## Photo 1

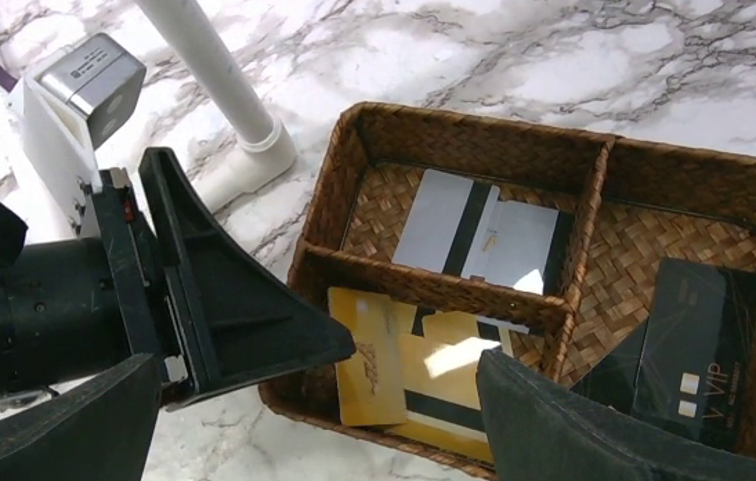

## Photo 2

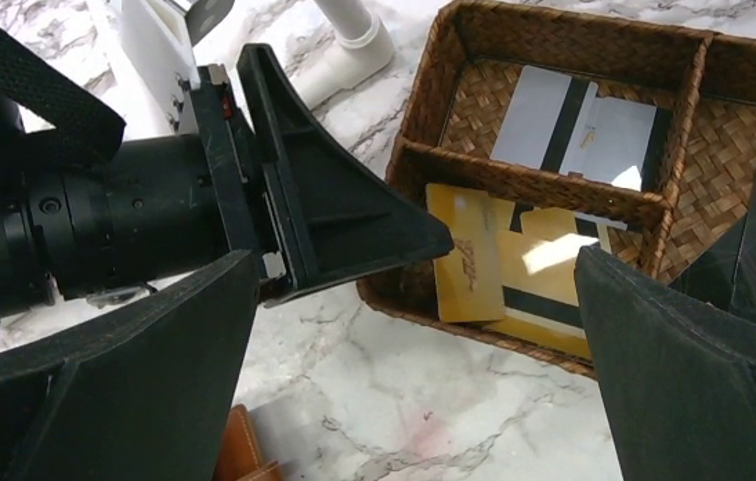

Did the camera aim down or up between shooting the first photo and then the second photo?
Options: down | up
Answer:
down
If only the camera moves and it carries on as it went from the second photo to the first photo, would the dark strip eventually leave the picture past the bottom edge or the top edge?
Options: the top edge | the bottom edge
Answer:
the bottom edge
